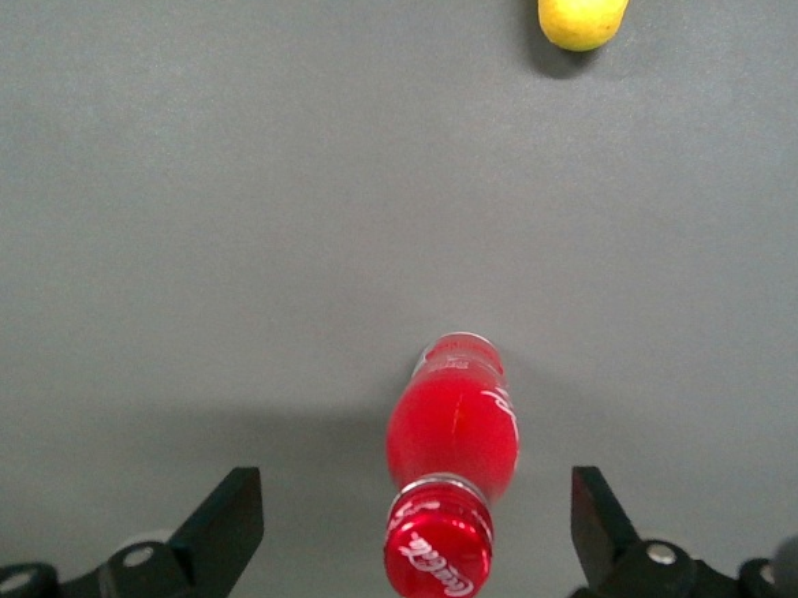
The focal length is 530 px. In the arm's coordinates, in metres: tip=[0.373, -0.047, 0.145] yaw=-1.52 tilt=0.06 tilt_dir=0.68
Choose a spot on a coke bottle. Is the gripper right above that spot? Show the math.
Coke bottle: pixel (451, 479)
Spot straight below the gripper: (410, 477)
Gap right in the picture ≈ 0.012 m
Gap up in the picture ≈ 0.004 m
Picture right, in the arm's axes = (cos(yaw), sin(yaw)) = (cos(-1.52), sin(-1.52)) = (0.051, -0.999)
Picture up, in the arm's axes = (-sin(yaw), cos(yaw)) = (0.999, 0.051)
Move = gap right · picture right + gap up · picture up = 0.012 · (0.051, -0.999) + 0.004 · (0.999, 0.051) = (0.005, -0.012) m
New position = tip + move = (0.373, -0.047) + (0.005, -0.012) = (0.378, -0.059) m
Distance to move = √(0.005² + (-0.012)²) = 0.013 m
Lined up (within 0.02 m)? 0.013 < 0.02, so yes
